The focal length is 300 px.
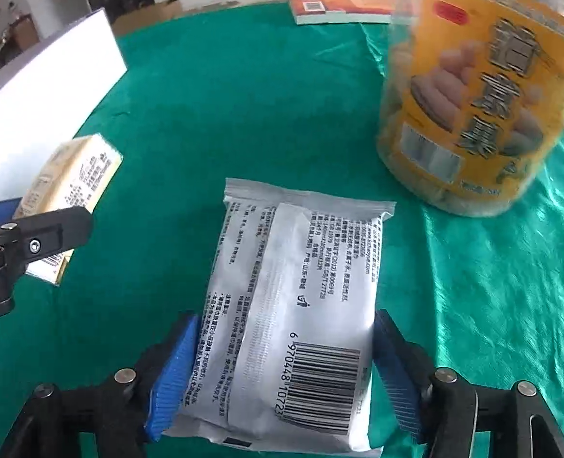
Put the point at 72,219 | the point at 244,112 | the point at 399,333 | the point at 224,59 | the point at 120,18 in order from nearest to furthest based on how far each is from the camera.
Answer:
1. the point at 399,333
2. the point at 72,219
3. the point at 244,112
4. the point at 224,59
5. the point at 120,18

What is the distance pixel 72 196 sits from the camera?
12.4 cm

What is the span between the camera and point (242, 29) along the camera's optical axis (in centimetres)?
34.9

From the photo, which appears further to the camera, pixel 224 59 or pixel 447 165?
pixel 224 59

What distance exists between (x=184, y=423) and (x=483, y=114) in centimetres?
16.5

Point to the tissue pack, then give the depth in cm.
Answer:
(69, 179), 12.2 cm

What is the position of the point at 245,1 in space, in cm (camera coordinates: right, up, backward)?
(-33.1, 207.6, -213.5)

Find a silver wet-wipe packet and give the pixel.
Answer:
(292, 305)

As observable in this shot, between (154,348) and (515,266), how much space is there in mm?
175

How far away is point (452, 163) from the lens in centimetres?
12.1

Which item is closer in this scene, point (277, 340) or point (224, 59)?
point (277, 340)

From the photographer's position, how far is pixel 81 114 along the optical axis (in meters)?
0.26

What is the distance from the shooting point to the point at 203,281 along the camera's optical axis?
0.478 ft

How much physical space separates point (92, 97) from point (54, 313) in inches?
10.33

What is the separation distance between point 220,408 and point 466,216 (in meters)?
0.15

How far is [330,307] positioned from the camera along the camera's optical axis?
0.10 meters

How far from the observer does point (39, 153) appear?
0.691 feet

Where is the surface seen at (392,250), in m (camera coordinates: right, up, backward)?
(0.056, -0.010, -0.143)

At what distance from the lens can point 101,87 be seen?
29.3 centimetres
